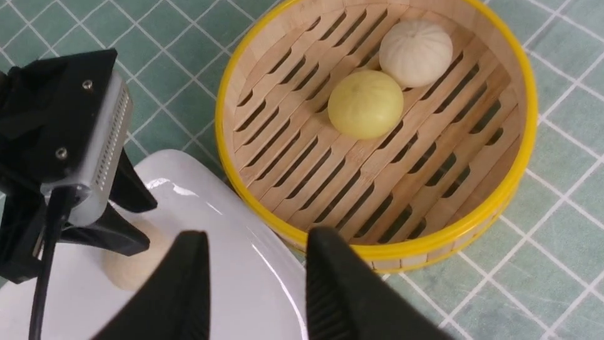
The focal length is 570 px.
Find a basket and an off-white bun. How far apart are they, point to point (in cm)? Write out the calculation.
Basket: at (410, 190), depth: about 41.0 cm
Off-white bun: at (416, 49), depth: about 41.2 cm
Offset in the image plane: about 10.2 cm
Depth offset = 41.2 - 41.0 = 0.2 cm
Total distance = sqrt(offset in the image plane^2 + depth offset^2) = sqrt(10.2^2 + 0.2^2) = 10.2 cm
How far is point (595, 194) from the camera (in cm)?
40.0
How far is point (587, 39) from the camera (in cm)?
44.7
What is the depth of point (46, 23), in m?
0.611
